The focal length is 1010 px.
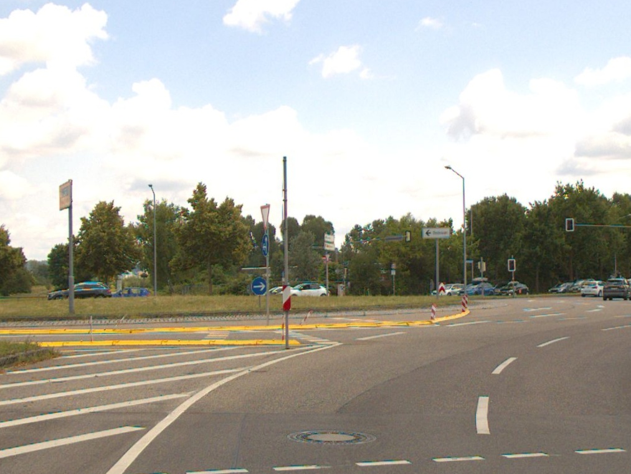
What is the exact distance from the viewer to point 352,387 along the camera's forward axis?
1366 centimetres

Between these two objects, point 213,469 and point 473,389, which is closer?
point 213,469

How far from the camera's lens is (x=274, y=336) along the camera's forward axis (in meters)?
23.8

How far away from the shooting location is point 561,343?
2194 cm

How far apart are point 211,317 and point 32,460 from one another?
23.0m

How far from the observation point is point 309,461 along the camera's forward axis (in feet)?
27.2

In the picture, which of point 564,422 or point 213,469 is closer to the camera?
point 213,469

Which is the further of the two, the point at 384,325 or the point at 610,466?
the point at 384,325

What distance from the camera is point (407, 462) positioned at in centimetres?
823

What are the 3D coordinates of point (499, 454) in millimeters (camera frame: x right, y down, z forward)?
(1580, 1776, 8517)

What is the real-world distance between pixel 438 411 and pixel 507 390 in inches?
95.5

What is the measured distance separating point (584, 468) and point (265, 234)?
779 inches

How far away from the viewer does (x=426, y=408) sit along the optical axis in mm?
11542

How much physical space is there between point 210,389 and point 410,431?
417 centimetres

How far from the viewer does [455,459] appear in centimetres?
836

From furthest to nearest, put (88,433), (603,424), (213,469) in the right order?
(603,424), (88,433), (213,469)

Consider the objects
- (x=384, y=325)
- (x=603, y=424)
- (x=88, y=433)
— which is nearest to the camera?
(x=88, y=433)

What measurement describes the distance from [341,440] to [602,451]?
238cm

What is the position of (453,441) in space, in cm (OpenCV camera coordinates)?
(129, 181, 926)

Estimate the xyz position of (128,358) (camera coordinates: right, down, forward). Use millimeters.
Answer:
(-3294, 2048, 17792)

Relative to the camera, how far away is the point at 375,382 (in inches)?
565

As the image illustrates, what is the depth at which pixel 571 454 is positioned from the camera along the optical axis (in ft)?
28.6

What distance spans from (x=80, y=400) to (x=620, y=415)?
6336 mm
